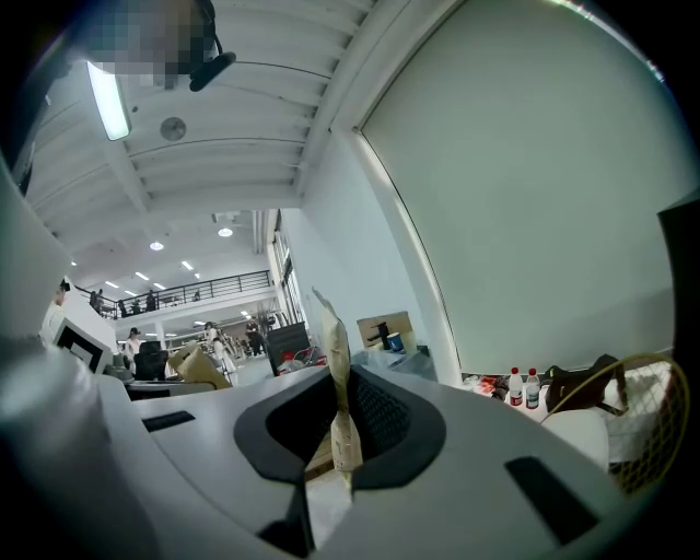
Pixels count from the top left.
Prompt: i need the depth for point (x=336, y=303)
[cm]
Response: Approximately 186.6 centimeters.

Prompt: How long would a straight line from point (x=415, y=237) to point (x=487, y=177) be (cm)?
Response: Approximately 53.7 centimeters.

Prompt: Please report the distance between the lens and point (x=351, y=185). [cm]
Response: Approximately 122.3 centimeters.

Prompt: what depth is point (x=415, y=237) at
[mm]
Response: Approximately 1004 millimeters.

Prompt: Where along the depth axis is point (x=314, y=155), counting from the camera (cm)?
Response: Approximately 154.3 centimeters.

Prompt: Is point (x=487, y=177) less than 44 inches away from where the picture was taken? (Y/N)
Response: Y.

